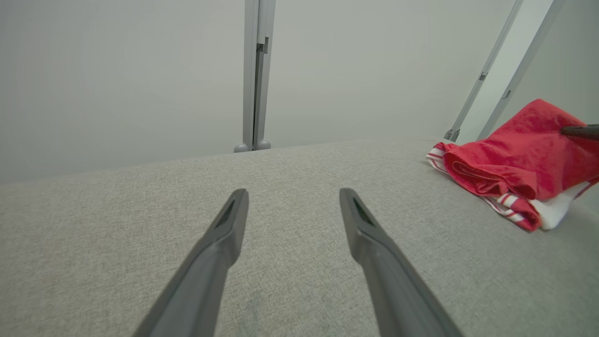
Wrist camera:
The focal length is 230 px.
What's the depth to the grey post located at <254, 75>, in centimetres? approximately 55.9 centimetres
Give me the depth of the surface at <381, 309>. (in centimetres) approximately 6.4 centimetres
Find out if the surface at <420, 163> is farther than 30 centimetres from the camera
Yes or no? yes
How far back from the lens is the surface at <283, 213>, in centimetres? approximately 22.6 centimetres
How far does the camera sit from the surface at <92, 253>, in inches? approximately 6.4 inches
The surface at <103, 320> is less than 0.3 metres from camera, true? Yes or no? yes
